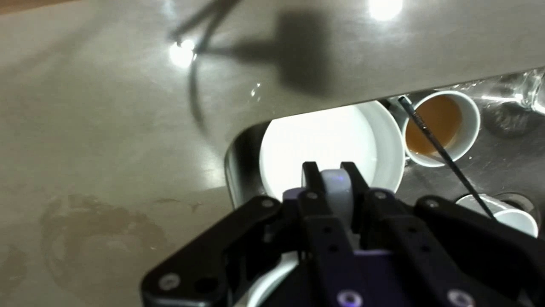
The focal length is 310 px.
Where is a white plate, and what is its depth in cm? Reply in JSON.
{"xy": [349, 133], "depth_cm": 37.7}
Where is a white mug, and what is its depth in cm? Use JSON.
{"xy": [460, 144], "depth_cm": 36.4}
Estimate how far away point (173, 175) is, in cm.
22.1
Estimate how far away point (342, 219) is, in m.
0.145
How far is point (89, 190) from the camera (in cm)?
22.1
